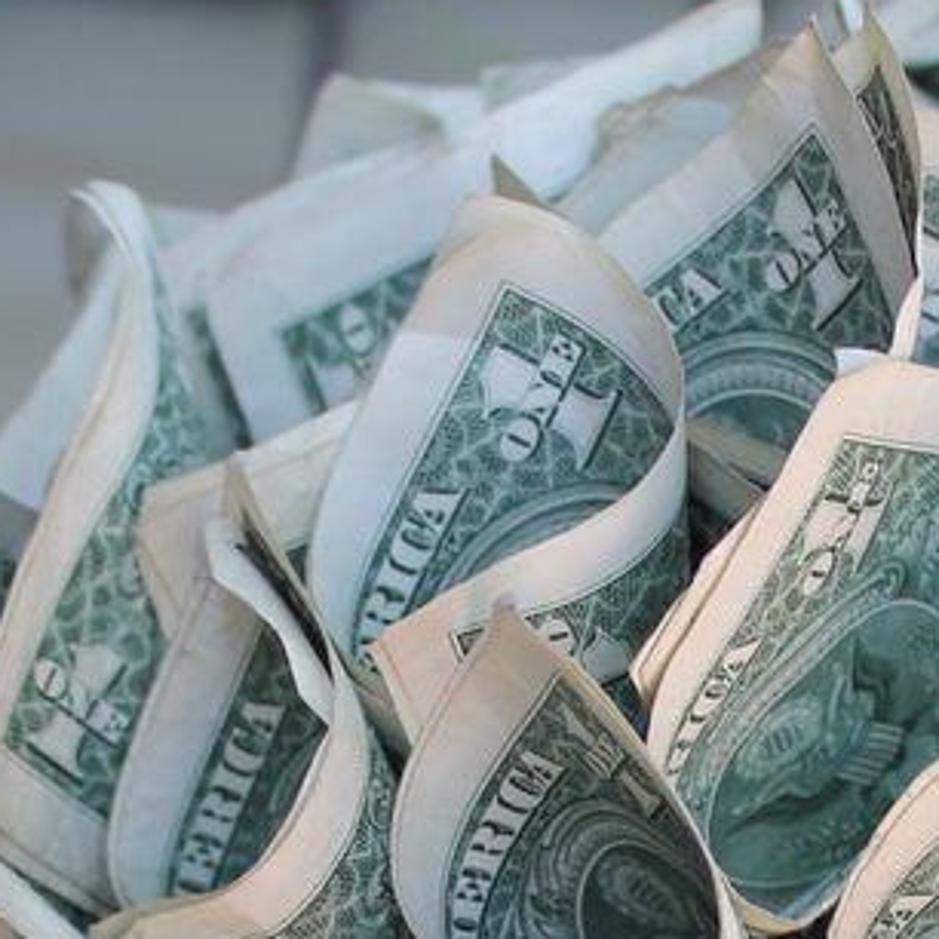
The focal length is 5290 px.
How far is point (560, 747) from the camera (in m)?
0.691
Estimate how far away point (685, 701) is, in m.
0.684
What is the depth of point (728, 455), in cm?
72.3
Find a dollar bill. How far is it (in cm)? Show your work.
Location: (84, 596)
Endpoints: (32, 876), (139, 204)
Apparent size = √((139 - 32)² + (876 - 204)²) = 680 px
Physical size ≈ 9.4 cm
Distance from the camera = focal length × physical size / apparent size = 5290 × 9.4 / 680 = 73.1 cm
